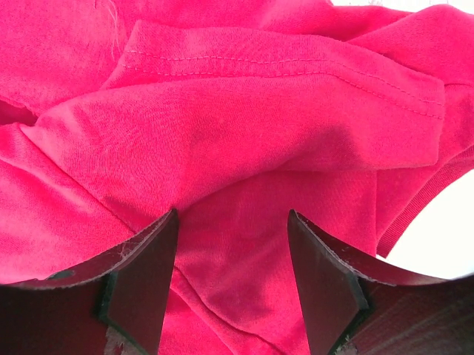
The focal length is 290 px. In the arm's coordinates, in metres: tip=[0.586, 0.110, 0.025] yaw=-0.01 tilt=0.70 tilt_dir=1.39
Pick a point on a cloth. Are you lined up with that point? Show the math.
Cloth: pixel (234, 114)
Spot straight below the gripper: (230, 215)
Gap right in the picture ~ -0.001 m
Gap up in the picture ~ 0.052 m
Picture right, in the arm's axes = (cos(yaw), sin(yaw)) = (cos(-0.01), sin(-0.01)) = (1.000, -0.010)
Picture up, in the arm's axes = (-sin(yaw), cos(yaw)) = (0.010, 1.000)
Move = gap right * picture right + gap up * picture up = -0.001 * (1.000, -0.010) + 0.052 * (0.010, 1.000) = (0.000, 0.052) m
New position = tip + move = (0.586, 0.110) + (0.000, 0.052) = (0.586, 0.162) m
Length of the move = sqrt(0.000**2 + 0.052**2) = 0.052 m
Lined up (within 0.02 m)? 0.052 >= 0.02, so no
